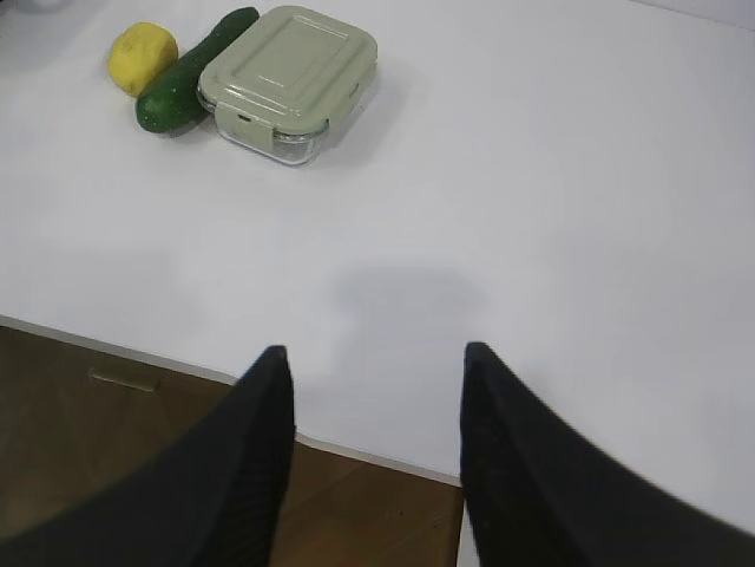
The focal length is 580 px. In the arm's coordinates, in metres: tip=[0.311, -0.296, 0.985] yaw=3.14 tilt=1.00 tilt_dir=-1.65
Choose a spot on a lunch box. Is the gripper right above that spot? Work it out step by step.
Lunch box: at (286, 73)
Spot straight below the gripper: (316, 536)
Gap right in the image ≈ -0.036 m
Gap up in the image ≈ 0.310 m
Image right, in the arm's axes = (cos(yaw), sin(yaw)) = (cos(3.14), sin(3.14)) = (-1.000, 0.002)
Image up, in the arm's axes = (-sin(yaw), cos(yaw)) = (-0.002, -1.000)
Move = gap right · image right + gap up · image up = -0.036 · (-1.000, 0.002) + 0.310 · (-0.002, -1.000) = (0.035, -0.310) m
New position = tip + move = (0.311, -0.296) + (0.035, -0.310) = (0.346, -0.606) m
Length of the move = √(0.035² + (-0.310)²) = 0.312 m
Lined up (within 0.02 m)? 0.312 ≥ 0.02, so no
